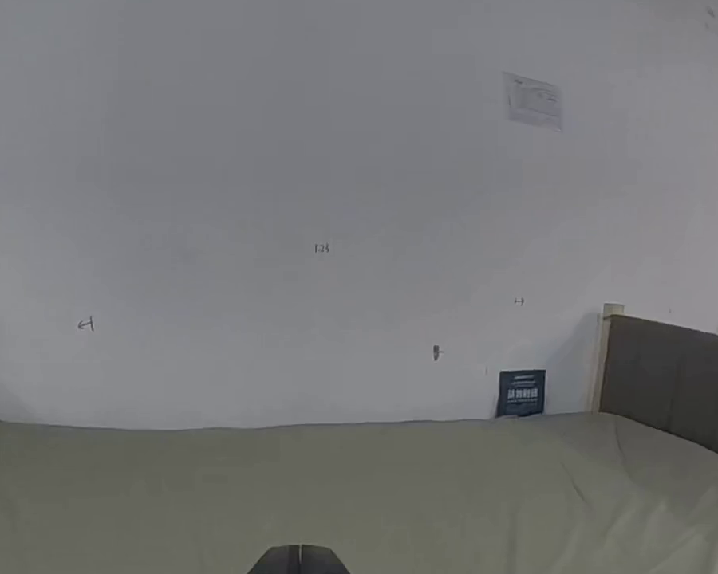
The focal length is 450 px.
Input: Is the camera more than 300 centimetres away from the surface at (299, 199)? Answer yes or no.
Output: no
